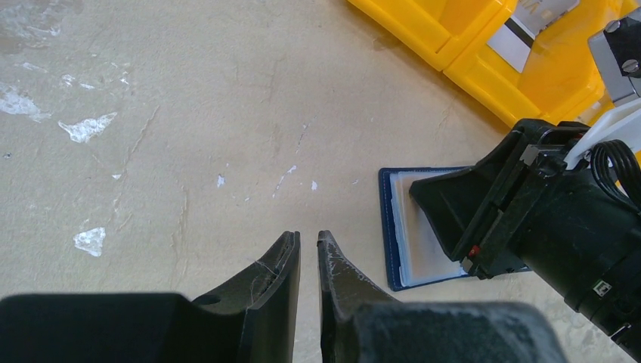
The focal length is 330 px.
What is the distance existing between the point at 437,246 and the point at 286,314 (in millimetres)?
231

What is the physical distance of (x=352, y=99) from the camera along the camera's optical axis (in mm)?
280

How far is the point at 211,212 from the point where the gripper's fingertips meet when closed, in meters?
0.11

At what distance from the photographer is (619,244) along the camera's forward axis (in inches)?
5.76

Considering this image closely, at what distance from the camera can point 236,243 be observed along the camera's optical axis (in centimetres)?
23.0

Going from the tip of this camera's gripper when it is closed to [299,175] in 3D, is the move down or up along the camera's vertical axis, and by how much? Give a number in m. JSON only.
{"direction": "up", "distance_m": 0.032}

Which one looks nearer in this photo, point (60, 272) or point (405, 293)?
point (60, 272)

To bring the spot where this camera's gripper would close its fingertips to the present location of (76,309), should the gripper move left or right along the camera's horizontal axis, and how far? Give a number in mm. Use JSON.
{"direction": "left", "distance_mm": 17}

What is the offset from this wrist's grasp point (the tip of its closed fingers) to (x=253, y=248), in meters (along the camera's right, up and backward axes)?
(-0.044, -0.021, -0.086)

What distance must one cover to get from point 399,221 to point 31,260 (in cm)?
25.2

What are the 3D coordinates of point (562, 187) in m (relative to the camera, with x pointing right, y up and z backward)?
(0.122, -0.001, -0.166)

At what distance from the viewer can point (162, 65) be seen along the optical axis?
0.733ft

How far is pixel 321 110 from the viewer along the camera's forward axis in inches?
10.52

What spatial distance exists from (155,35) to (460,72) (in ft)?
0.81

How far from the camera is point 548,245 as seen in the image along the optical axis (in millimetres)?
166

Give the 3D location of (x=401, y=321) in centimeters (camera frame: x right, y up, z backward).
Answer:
(0.7, -1.3, -3.2)

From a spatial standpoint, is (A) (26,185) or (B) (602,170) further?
(A) (26,185)

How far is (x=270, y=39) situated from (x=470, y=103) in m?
0.21

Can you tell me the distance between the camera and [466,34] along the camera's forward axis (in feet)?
0.87

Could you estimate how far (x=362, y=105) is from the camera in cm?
28.3

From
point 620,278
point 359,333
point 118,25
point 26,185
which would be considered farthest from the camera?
point 118,25

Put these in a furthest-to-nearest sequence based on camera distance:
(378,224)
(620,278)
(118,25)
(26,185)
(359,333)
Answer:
(378,224) > (118,25) > (26,185) > (620,278) > (359,333)

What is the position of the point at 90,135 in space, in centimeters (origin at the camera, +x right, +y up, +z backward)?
(-14.8, 3.1, -20.3)

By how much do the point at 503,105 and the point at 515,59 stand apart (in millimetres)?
103

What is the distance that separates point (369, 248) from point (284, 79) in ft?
0.50

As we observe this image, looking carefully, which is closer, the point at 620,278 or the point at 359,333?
the point at 359,333

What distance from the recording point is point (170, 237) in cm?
21.4
